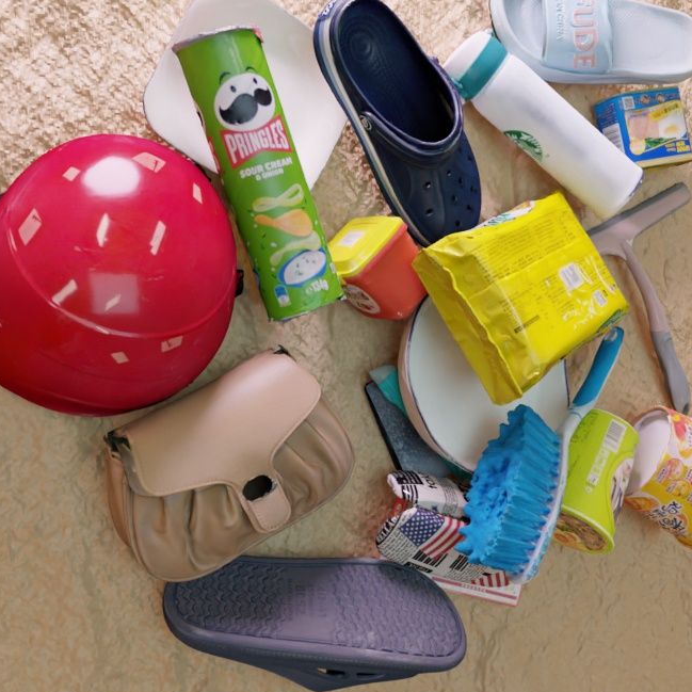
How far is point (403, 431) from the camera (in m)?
0.949
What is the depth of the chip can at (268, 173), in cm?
81.2
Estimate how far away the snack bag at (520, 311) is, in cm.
92.4
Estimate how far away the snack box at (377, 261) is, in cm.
89.4
